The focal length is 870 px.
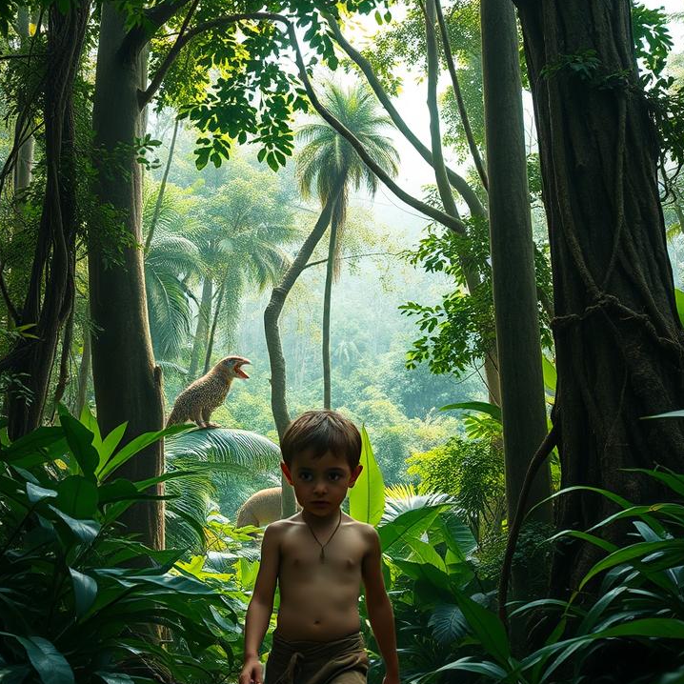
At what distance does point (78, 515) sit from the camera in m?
2.33

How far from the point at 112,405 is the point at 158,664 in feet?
6.12

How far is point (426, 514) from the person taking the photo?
4.21 m

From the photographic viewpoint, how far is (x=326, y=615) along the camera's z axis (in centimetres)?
237

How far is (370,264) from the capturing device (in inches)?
2409

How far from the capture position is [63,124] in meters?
3.94

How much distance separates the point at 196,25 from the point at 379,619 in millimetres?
3710

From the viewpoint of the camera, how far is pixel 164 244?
99.2 ft

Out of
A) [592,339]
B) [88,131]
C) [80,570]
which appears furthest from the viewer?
[88,131]

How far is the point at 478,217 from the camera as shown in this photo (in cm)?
677

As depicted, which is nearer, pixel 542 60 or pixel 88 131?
pixel 542 60

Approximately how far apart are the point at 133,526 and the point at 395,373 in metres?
43.2

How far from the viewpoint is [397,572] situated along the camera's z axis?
462cm

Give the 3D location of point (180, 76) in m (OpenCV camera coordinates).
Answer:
(-1.08, -1.77, 5.78)

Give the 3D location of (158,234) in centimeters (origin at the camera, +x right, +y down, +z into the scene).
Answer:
(-641, -374, 3022)

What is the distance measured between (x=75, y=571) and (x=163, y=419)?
248 centimetres

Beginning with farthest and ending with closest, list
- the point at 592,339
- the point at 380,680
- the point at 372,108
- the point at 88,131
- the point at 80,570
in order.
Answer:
1. the point at 372,108
2. the point at 88,131
3. the point at 380,680
4. the point at 592,339
5. the point at 80,570

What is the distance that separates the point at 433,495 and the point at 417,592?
308cm

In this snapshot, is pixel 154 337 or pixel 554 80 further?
pixel 154 337

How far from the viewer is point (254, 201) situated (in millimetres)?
34977

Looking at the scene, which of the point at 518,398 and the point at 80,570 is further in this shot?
the point at 518,398

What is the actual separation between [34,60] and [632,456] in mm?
3213

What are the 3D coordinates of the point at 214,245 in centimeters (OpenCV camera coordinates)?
(-498, -378, 3393)
